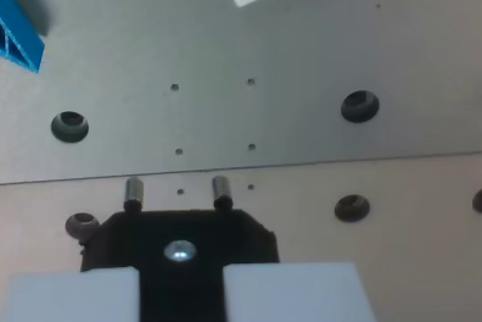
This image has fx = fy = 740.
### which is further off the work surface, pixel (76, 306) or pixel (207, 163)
It's pixel (76, 306).

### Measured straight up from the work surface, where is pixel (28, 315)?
It's 233mm up.

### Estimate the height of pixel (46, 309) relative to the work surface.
Its height is 232mm.

